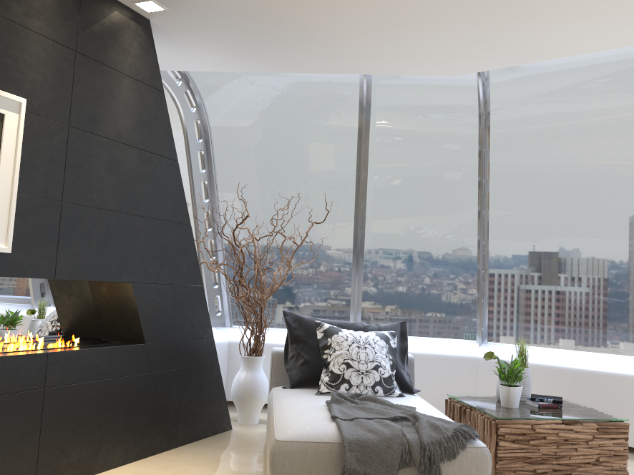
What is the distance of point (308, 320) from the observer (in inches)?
195

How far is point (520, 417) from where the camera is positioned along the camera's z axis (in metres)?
4.13

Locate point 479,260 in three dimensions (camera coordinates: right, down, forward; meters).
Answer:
(1.55, 0.21, 6.01)

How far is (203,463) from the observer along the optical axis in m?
4.22

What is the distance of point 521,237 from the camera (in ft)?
19.7

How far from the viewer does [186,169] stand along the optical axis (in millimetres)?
6119

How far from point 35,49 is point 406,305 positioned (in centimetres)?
427

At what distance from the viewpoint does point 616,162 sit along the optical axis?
17.6 ft

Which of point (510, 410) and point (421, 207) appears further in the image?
point (421, 207)

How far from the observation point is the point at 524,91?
5.61 meters

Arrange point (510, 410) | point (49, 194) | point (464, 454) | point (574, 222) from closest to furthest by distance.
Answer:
point (464, 454), point (49, 194), point (510, 410), point (574, 222)

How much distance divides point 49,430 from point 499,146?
447 cm

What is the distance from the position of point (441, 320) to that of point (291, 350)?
7.17 feet

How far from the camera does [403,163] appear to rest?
6.19 m

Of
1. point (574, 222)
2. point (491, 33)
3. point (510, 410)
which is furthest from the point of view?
point (574, 222)

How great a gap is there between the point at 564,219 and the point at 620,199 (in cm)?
50

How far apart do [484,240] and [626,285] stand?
1.34 metres

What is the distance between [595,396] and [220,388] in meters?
3.10

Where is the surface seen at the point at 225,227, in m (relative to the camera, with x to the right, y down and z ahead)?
(-0.94, -0.11, 6.53)

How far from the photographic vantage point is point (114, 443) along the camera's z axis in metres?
4.00

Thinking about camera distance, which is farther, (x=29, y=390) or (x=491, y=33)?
(x=491, y=33)

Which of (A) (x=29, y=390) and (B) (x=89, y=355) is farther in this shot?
(B) (x=89, y=355)

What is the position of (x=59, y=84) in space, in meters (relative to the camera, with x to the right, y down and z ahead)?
(-1.43, -0.85, 3.56)
